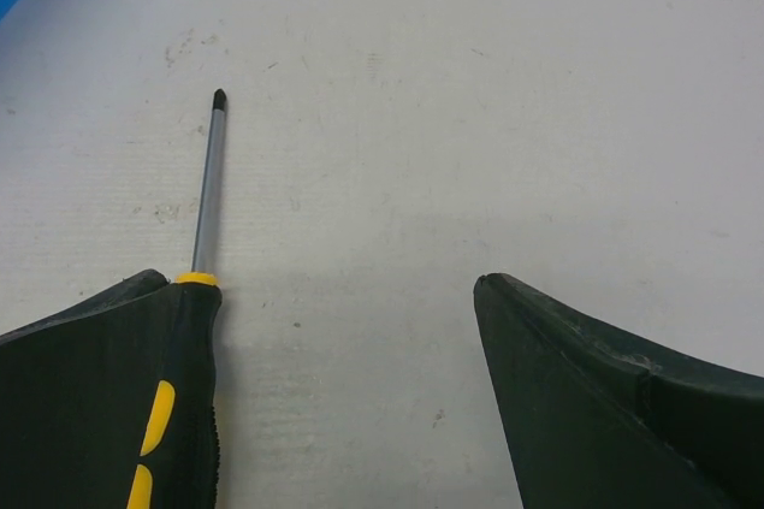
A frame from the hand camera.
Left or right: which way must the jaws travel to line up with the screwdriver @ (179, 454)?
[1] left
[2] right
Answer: 1
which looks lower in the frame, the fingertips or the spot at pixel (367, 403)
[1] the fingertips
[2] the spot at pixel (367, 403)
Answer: 2
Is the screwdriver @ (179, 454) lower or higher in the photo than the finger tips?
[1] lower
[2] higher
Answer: 1
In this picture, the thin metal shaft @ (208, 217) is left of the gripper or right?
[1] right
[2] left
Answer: 2
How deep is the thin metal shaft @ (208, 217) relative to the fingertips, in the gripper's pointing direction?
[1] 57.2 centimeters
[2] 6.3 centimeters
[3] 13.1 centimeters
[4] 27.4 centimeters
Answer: 2
